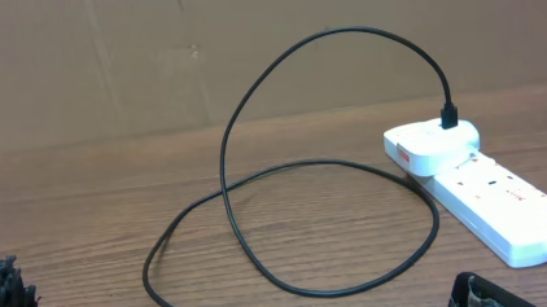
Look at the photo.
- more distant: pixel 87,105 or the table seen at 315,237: pixel 87,105
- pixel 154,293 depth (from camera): 35.4 cm
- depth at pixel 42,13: 58.7 cm
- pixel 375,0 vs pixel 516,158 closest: pixel 516,158
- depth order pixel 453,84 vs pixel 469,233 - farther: pixel 453,84
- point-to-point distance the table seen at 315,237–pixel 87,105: 45.4 cm
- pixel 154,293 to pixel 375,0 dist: 44.4 cm
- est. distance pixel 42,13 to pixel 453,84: 59.9 cm
